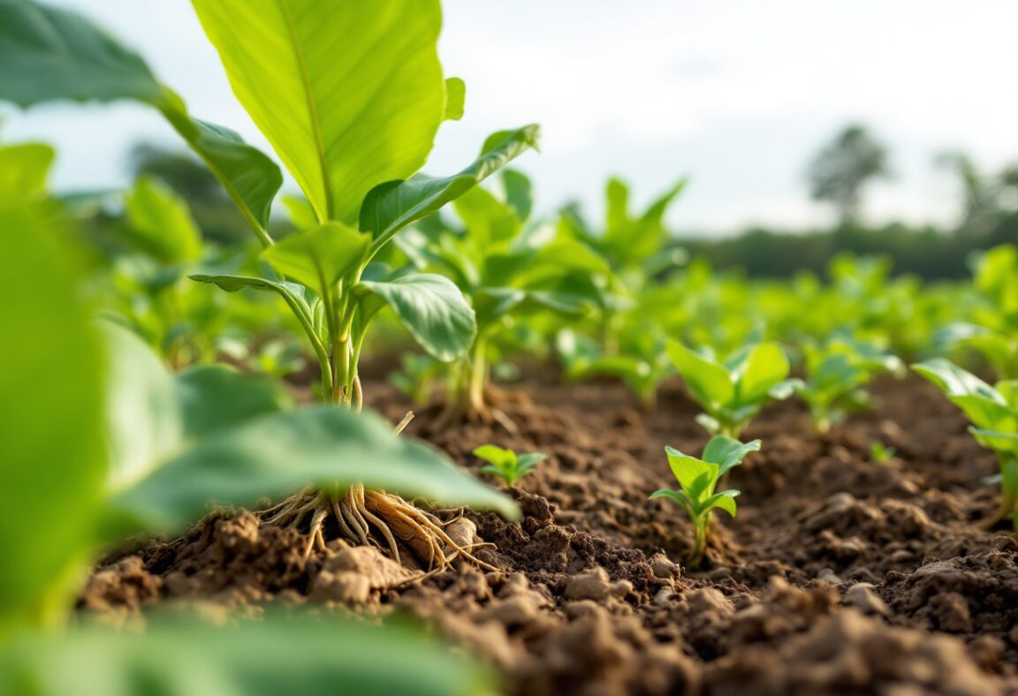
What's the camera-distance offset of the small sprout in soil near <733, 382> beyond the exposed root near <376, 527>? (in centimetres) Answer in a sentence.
The small sprout in soil near <733, 382> is more remote from the camera than the exposed root near <376, 527> by 19.1 cm.
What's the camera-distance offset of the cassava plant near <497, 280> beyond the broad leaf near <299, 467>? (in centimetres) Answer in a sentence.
The cassava plant near <497, 280> is more remote from the camera than the broad leaf near <299, 467> by 41.7 cm.
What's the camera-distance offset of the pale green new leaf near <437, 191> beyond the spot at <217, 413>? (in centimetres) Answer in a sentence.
The pale green new leaf near <437, 191> is more remote from the camera than the spot at <217, 413> by 8.7 cm.
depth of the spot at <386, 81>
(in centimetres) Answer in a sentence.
The spot at <386, 81> has a depth from the camera of 52.9 cm.
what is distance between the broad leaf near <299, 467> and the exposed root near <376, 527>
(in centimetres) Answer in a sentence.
The distance separating the broad leaf near <299, 467> and the exposed root near <376, 527> is roughly 17.5 cm.
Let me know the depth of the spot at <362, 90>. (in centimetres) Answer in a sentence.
The distance between the lens and the spot at <362, 90> is 53.0 cm.
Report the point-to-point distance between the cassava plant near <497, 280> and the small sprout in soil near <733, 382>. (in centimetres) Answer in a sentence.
In the real scene, the cassava plant near <497, 280> and the small sprout in soil near <733, 382> are separated by 19.7 cm, point to point.
